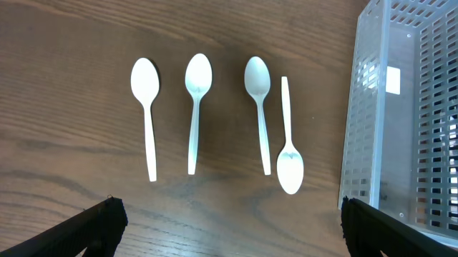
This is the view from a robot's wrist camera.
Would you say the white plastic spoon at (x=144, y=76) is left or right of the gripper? left
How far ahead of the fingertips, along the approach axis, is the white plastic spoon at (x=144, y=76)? 0.249 m
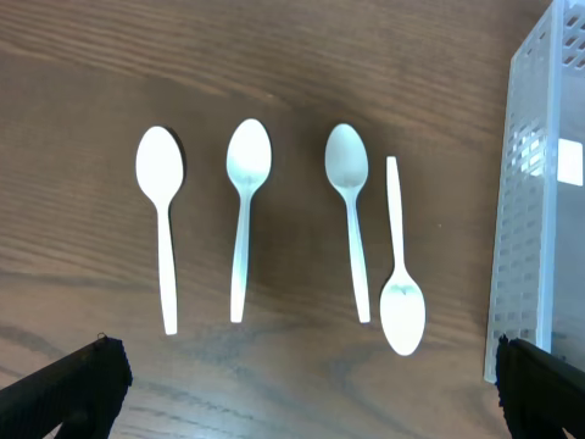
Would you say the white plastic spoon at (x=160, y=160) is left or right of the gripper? left
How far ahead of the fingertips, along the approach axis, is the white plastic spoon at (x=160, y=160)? 0.246 m
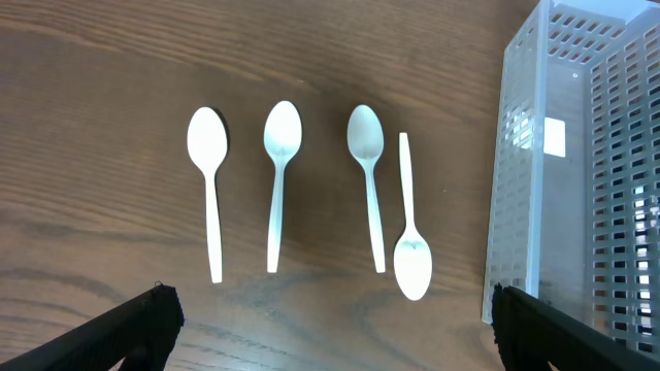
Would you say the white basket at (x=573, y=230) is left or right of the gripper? right
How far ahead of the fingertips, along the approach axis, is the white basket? 0.219 m
